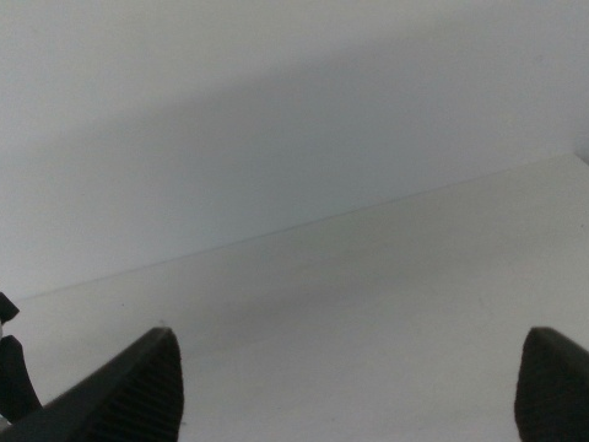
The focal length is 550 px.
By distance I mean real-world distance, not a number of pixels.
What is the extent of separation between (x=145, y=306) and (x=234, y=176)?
174mm

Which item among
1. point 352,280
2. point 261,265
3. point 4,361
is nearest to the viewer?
point 4,361

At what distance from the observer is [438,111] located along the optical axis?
59.1cm

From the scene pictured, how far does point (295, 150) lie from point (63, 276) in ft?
1.120

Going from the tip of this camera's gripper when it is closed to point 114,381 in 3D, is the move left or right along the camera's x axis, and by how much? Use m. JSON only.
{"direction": "left", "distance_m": 0.041}

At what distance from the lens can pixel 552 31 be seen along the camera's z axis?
21.50 inches

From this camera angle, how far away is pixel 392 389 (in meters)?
0.377

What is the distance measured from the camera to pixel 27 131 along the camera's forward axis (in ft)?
2.051

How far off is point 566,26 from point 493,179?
16.9 cm

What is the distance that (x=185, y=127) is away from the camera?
0.613 metres

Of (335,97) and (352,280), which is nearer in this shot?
(352,280)

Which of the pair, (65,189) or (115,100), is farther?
(65,189)

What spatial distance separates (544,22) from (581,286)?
0.281 m

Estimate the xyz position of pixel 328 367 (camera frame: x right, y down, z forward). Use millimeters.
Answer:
(26, 111, 418)

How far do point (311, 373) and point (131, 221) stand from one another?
347 millimetres

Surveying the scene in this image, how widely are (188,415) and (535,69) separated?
1.535ft

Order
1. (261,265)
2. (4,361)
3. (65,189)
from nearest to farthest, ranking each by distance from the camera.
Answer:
(4,361)
(261,265)
(65,189)

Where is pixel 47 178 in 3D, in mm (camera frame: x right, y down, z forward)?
(-284, -49, 651)

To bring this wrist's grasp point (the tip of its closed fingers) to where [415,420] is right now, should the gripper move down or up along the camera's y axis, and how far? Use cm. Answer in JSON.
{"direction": "down", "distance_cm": 9.2}

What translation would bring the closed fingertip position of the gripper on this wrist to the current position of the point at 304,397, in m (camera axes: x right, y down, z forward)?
(-0.004, 0.094, 0.279)

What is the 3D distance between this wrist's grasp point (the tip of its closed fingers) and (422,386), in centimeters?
27.3

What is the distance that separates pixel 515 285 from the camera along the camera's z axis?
1.418 feet

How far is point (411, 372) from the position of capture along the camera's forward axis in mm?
385

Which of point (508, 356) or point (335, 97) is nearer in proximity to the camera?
point (508, 356)

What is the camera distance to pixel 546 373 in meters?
0.103

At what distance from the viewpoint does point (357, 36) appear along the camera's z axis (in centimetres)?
55.9

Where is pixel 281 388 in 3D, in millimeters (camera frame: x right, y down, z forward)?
(-10, 125, 414)
